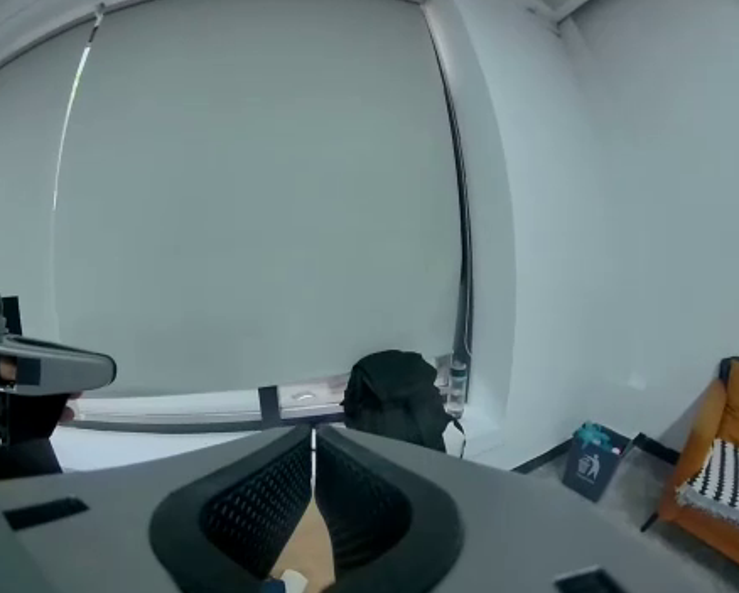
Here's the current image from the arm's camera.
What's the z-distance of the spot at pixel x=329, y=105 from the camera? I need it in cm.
Maybe 85.6 cm.
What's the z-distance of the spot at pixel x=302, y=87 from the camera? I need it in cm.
Maybe 80.9 cm.
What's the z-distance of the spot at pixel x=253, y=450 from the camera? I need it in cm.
Maybe 7.8 cm.
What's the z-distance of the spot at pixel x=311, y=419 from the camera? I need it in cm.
Maybe 97.0 cm.
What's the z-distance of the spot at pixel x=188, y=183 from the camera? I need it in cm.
Maybe 69.3 cm.
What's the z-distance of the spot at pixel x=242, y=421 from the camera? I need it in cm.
Maybe 87.7 cm.
